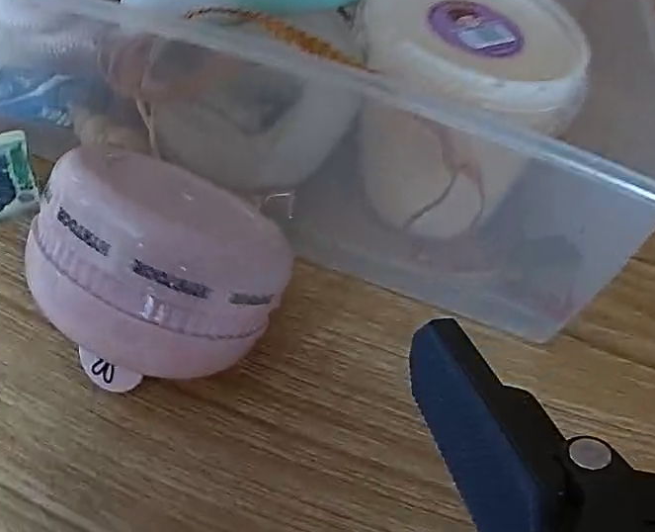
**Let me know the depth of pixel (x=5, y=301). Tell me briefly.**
About 16.5 centimeters from the camera.

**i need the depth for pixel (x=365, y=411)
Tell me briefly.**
Estimated at 16.5 centimeters.

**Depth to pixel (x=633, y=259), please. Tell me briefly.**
20.8 centimeters or so.

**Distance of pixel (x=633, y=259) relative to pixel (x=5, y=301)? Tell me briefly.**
They're about 21.5 centimeters apart.

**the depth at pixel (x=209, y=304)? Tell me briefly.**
Looks like 12.9 centimeters.

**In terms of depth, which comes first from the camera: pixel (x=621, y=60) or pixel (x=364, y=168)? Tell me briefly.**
Pixel (x=364, y=168) is closer to the camera.

